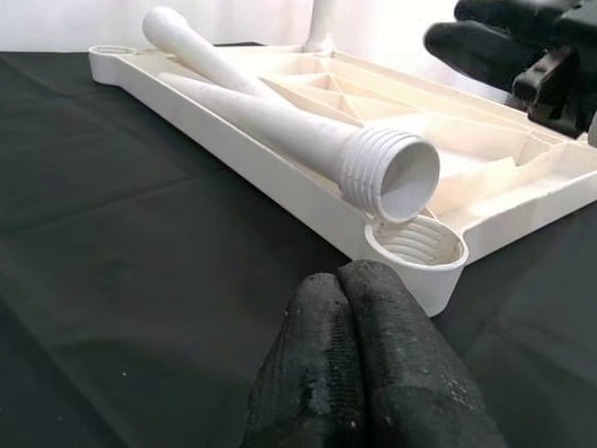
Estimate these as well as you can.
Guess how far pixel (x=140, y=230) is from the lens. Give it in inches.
Roughly 11.3 in.
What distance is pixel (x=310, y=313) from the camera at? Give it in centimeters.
Pixel (x=310, y=313) sits about 7.2 cm away.
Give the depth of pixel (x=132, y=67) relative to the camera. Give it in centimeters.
43.6 cm or so.
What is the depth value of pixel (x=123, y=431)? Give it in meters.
0.176 m.
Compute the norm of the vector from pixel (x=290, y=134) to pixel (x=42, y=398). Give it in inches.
Somewhere around 7.3 in.
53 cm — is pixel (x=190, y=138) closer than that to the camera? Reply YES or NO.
YES
